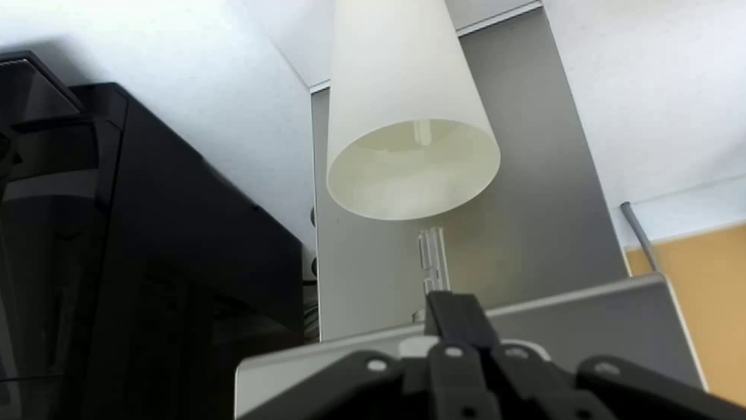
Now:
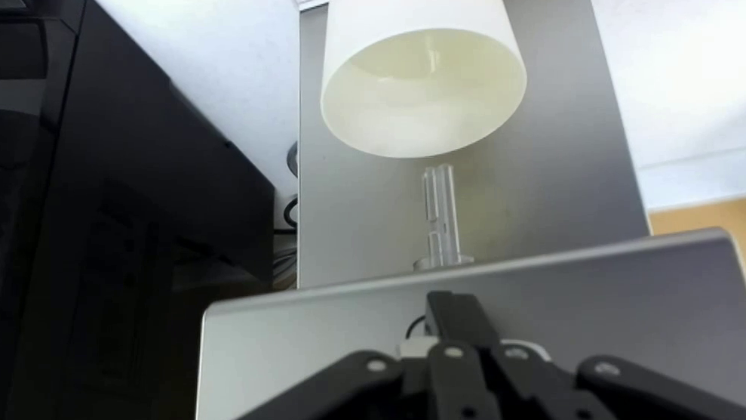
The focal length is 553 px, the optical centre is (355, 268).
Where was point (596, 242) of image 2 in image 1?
[580, 283]
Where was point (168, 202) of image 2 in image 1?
[204, 266]
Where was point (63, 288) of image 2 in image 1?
[117, 350]
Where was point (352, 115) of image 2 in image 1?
[355, 188]
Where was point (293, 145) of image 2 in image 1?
[312, 208]
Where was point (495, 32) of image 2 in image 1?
[470, 118]
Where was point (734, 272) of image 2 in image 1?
[669, 310]
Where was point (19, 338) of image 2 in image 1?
[81, 397]
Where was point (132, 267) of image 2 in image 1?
[175, 328]
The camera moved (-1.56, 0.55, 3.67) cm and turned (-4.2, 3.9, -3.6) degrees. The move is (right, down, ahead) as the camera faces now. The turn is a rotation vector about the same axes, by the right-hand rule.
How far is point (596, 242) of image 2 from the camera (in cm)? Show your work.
In image 1: (580, 283)
Lens distortion: small
With the camera's turn undone = (580, 283) rotated by (4.2, -3.9, 3.6) degrees = (537, 255)
Disparity in x = 537 − 596 = -59 px
Pixels from centre = 537 − 355 = 182 px
Depth = (focal length × move right − pixels from centre × move ahead) ÷ disparity = (553 × (-1.56) − 182 × 3.67) ÷ (-59) = (-862.68 − 667.94) ÷ (-59) = -1530.62 ÷ (-59) = 25.9 cm
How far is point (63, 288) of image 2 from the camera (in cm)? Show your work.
In image 1: (117, 350)
Lens distortion: small
With the camera's turn undone = (117, 350) rotated by (4.2, -3.9, 3.6) degrees = (69, 294)
Disparity in x = 69 − 63 = 6 px, too small to triangulate
Estimated depth ≈ 31.8 cm
